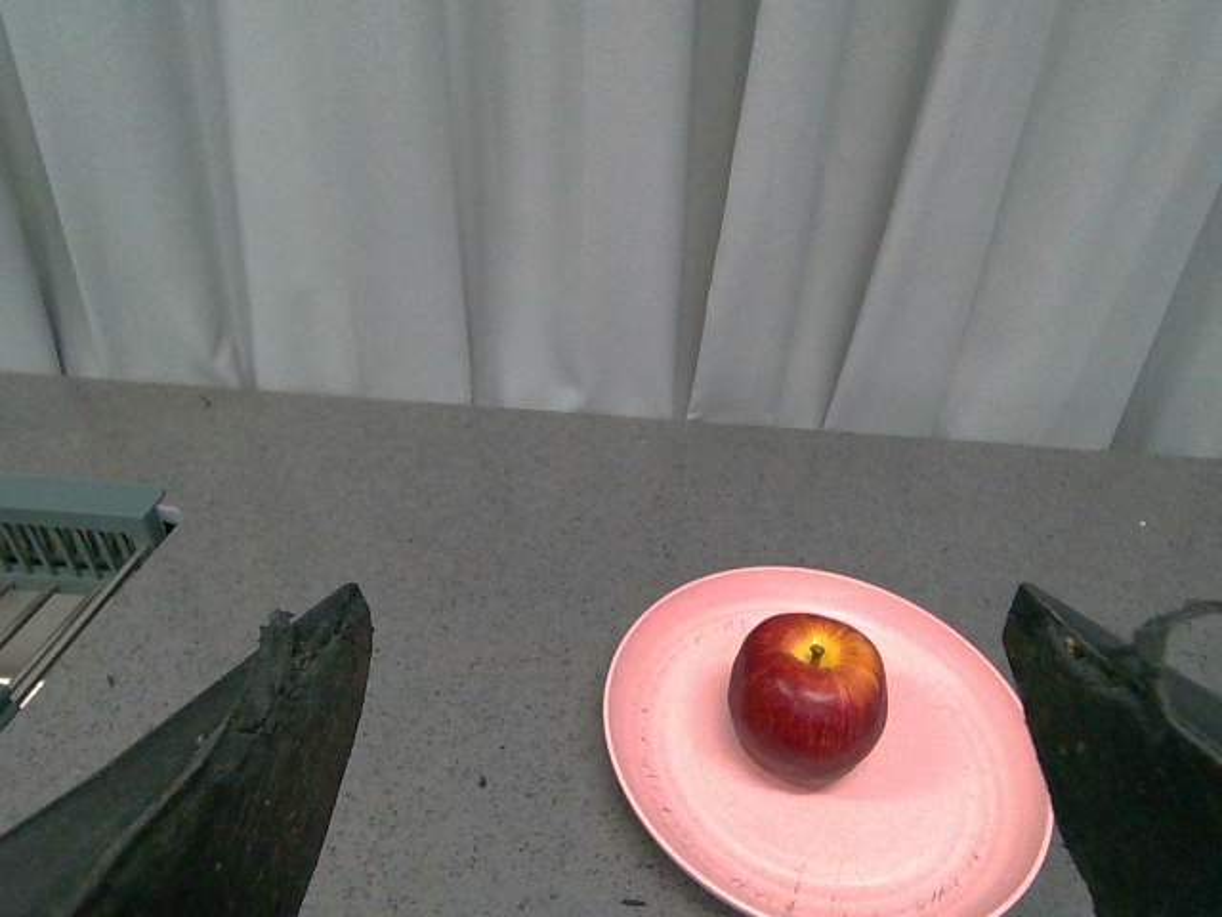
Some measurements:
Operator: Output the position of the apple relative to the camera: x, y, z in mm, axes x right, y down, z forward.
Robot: 93, 98, 358
